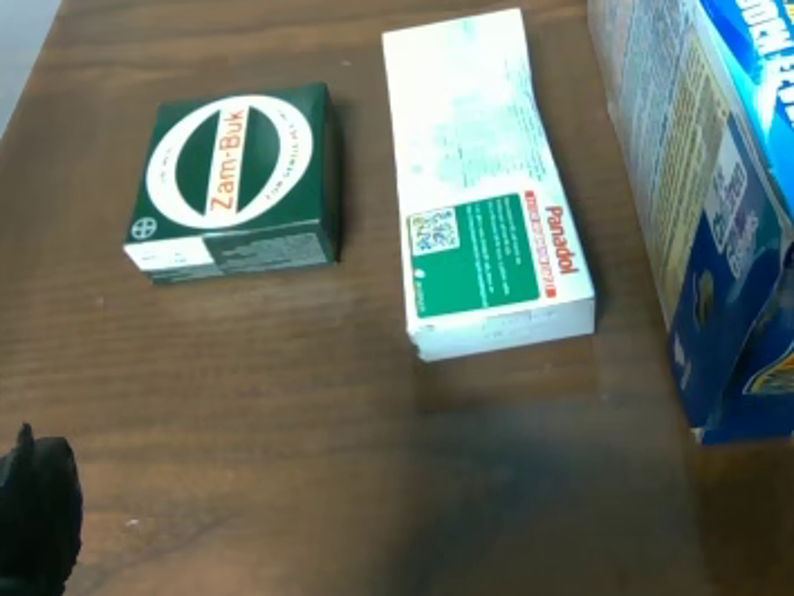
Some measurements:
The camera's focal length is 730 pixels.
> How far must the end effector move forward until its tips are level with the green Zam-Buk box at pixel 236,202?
About 0.14 metres.
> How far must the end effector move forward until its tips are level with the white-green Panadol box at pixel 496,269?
About 0.11 metres.
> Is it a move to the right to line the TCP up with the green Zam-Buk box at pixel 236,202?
No.
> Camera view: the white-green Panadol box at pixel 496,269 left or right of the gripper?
Right.
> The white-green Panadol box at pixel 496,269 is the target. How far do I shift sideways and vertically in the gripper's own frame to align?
Right by 0.02 metres / down by 0.02 metres.
